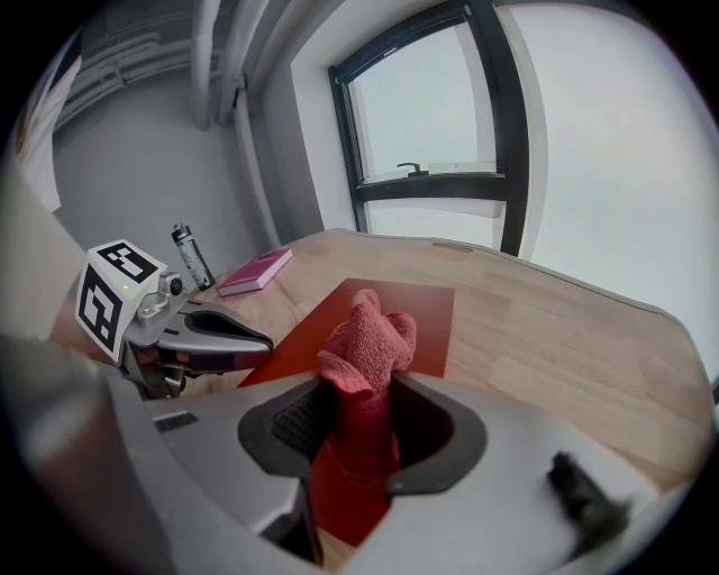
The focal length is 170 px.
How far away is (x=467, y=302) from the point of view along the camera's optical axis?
234mm

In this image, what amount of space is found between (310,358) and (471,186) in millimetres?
807

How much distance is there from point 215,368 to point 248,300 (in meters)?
0.283

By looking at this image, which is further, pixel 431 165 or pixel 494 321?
pixel 431 165

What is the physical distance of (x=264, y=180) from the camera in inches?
48.29

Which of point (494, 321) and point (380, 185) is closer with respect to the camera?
point (494, 321)

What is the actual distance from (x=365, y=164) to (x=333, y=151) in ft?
0.720

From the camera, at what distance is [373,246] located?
519 millimetres

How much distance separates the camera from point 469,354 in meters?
0.163

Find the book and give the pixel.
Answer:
(425, 315)

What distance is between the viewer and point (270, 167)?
121.8 centimetres

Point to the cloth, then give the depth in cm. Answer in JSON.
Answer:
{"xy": [367, 336], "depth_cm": 9.2}

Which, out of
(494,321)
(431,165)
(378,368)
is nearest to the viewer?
(378,368)

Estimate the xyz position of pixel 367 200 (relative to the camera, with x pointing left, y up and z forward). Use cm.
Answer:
(-2.8, 56.6, 103.3)

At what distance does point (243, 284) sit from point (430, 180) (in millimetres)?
851

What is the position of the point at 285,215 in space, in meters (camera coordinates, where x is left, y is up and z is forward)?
(0.744, 0.693, 1.471)

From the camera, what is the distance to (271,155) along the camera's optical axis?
1156 mm

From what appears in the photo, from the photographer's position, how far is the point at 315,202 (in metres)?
0.958

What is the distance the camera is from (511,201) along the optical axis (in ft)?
1.478
